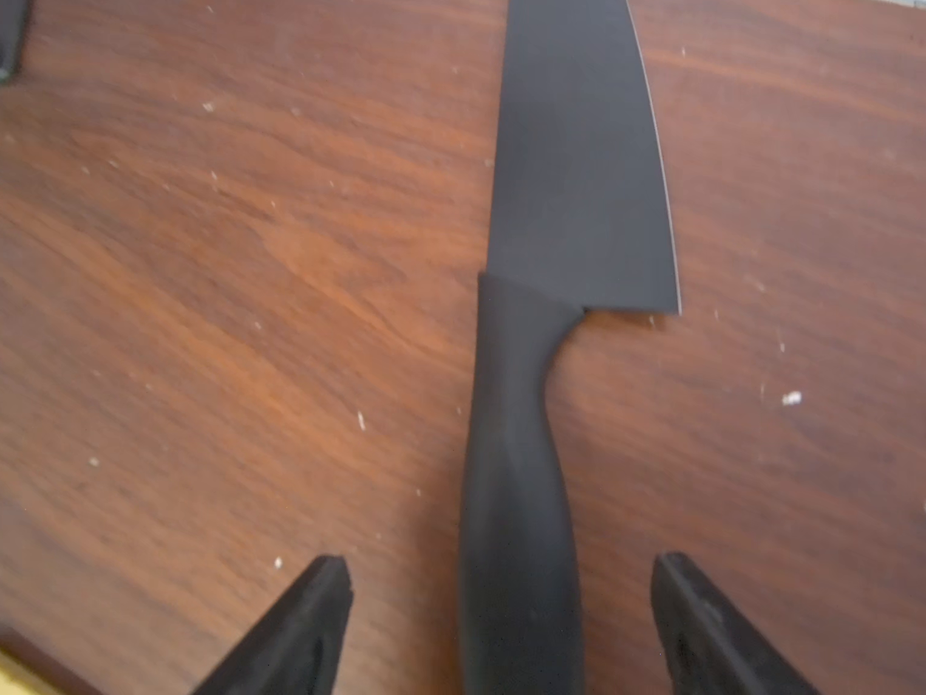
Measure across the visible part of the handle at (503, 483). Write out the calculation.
Physical span ~ 2.8 cm
Edge pixels: (463, 483), (563, 484)
Apparent span = sqrt((563 - 463)**2 + (484 - 483)**2) = 100 px
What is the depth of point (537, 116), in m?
0.18
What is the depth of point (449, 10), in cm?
21.6
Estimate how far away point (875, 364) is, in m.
0.13
